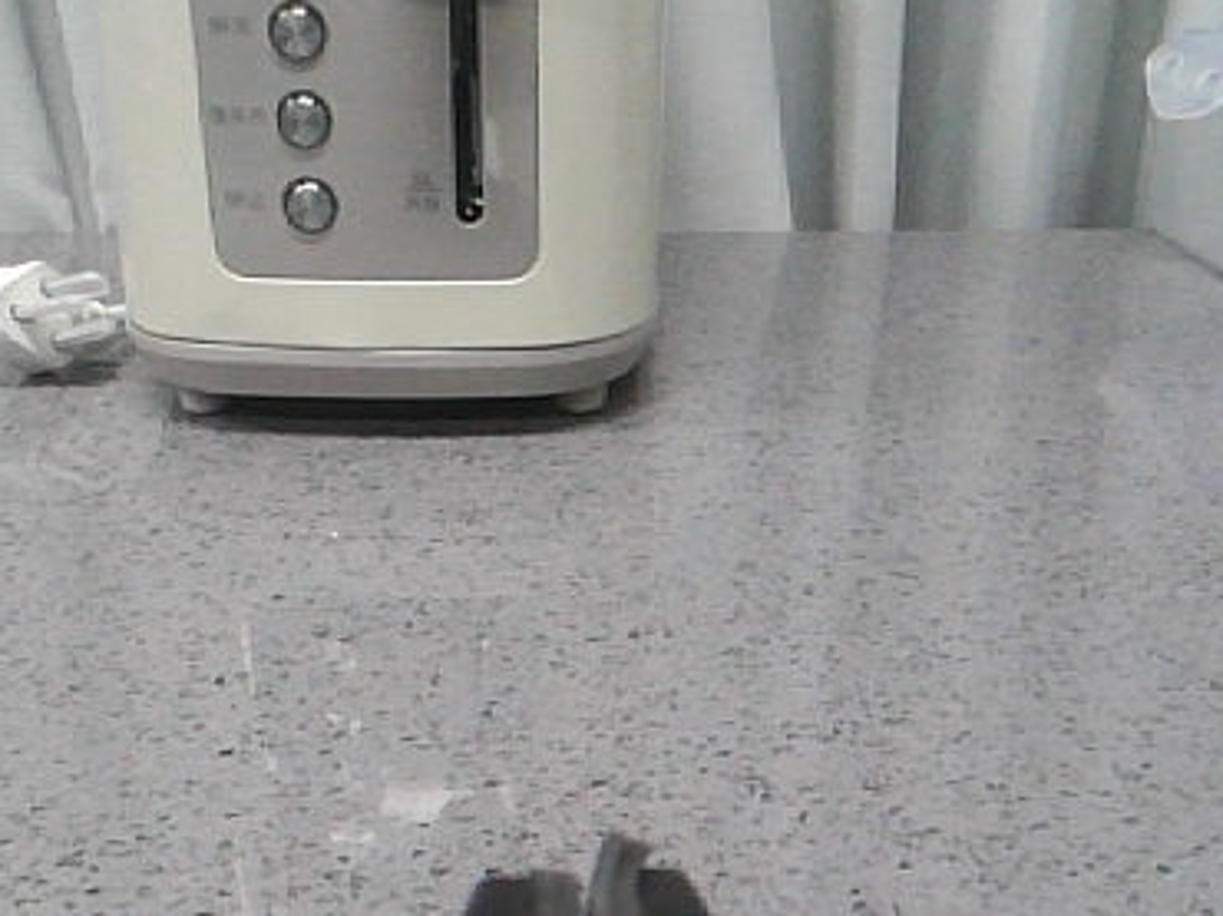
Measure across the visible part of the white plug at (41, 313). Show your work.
True size: about 3.2 cm
Opposite edges: (41, 262), (41, 368)
Size in the image = 368 - 262 = 106 px
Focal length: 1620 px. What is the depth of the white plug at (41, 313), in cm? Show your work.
Depth = focal length * true size / size in the image = 1620 * 3.2 / 106 = 48.9 cm
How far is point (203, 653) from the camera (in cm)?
33.2
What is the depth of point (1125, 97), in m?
0.69
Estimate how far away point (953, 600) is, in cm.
35.5
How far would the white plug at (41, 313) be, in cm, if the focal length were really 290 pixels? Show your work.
Depth = focal length * true size / size in the image = 290 * 3.2 / 106 = 8.8 cm
